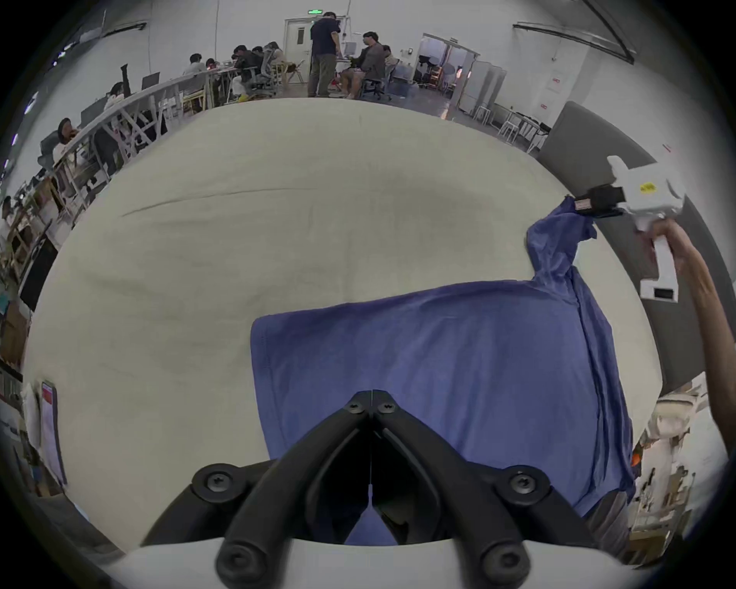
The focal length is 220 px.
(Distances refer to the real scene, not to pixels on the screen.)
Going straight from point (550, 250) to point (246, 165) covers 24.4 inches.
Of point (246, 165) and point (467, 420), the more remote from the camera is point (246, 165).
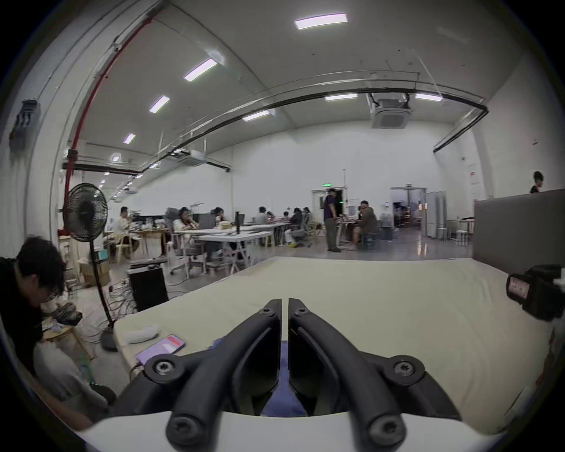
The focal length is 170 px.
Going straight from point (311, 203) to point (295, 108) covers 164.4 inches.
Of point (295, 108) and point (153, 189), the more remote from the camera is point (153, 189).
